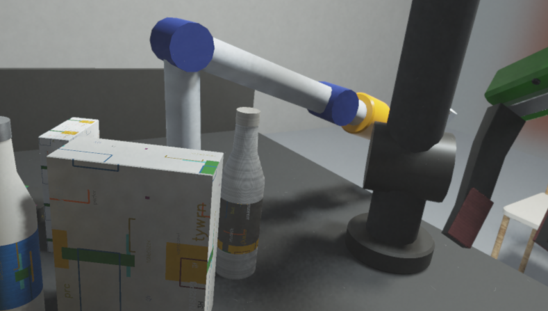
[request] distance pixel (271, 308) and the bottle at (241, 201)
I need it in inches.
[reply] About 5.5 in.
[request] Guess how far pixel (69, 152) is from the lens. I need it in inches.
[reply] About 16.6 in.
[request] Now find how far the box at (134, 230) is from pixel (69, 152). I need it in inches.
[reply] About 3.9 in.
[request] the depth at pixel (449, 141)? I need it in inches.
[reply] About 23.9 in.
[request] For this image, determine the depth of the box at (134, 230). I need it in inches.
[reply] About 17.0 in.
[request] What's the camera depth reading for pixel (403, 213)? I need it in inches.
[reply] About 25.1 in.
